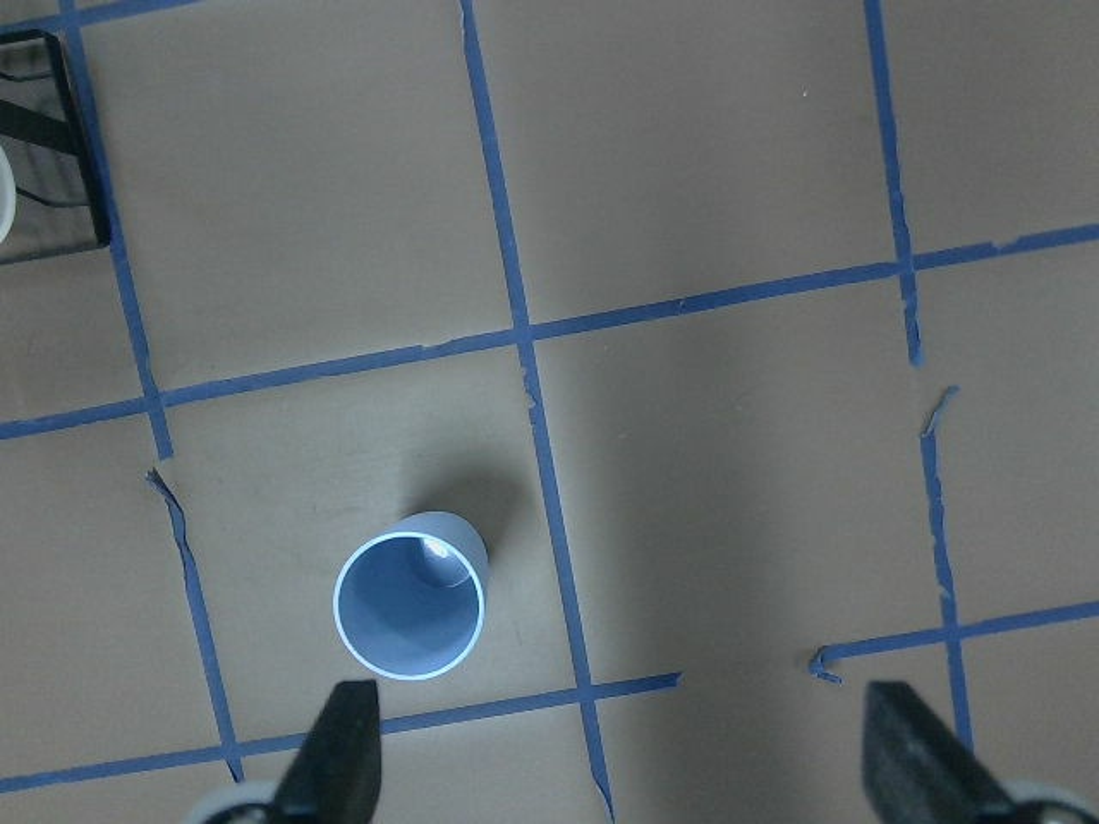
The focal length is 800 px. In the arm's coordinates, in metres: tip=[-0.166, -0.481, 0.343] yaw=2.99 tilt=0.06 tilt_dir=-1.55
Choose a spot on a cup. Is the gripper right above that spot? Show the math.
Cup: pixel (409, 587)
Spot straight below the gripper: (583, 474)
Gap right in the picture ≈ -0.112 m
Gap up in the picture ≈ -0.069 m
Picture right, in the arm's axes = (cos(yaw), sin(yaw)) = (cos(2.99), sin(2.99)) = (-0.989, 0.151)
Picture up, in the arm's axes = (-sin(yaw), cos(yaw)) = (-0.151, -0.989)
Move = gap right × picture right + gap up × picture up = -0.112 × (-0.989, 0.151) + (-0.069) × (-0.151, -0.989) = (0.121, 0.051) m
New position = tip + move = (-0.166, -0.481) + (0.121, 0.051) = (-0.045, -0.430) m
Length of the move = √(0.121² + 0.051²) = 0.131 m
Lined up (within 0.02 m)? 0.131 ≥ 0.02, so no
